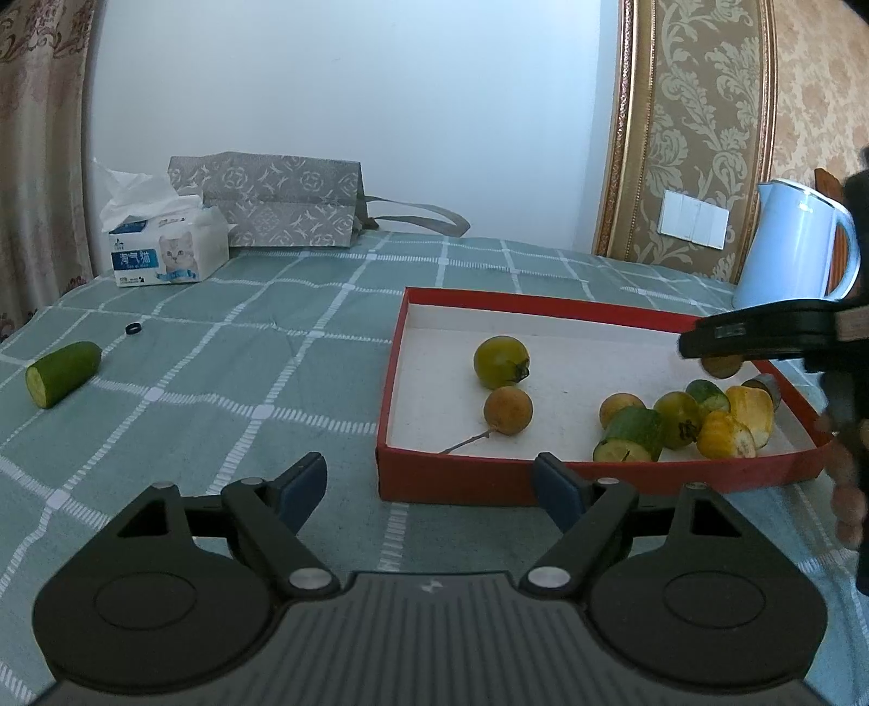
Which direction, right or left as seen in the image, should the brown longan at x=508, y=410 be nudged to get it closer to the tissue pack at x=169, y=250?
left
Were the photo reflected across its vertical midline, where would the grey patterned bag at x=272, y=201 end up, left or right?
right
Which of the two gets the larger horizontal pixel coordinate, the brown longan at x=508, y=410 or the tissue pack at x=169, y=250?
the brown longan
